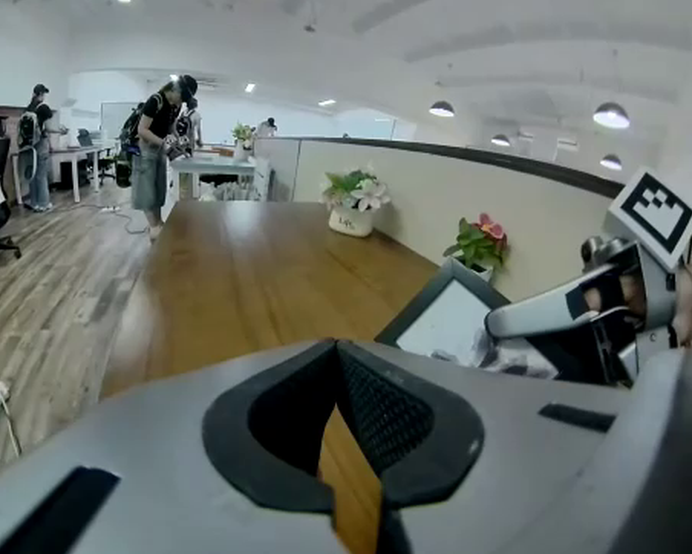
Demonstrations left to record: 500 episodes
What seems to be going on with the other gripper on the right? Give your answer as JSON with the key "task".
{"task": "handling or wiping a dark-framed item with a white surface, using a crumpled pale material"}
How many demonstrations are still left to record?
500 episodes
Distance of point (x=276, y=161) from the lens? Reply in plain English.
Estimated at 161.4 cm.
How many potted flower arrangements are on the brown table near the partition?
Two
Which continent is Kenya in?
Kenya is in Africa.
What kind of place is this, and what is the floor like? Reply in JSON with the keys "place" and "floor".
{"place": "a large indoor office or workspace", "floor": "wood-look planks"}
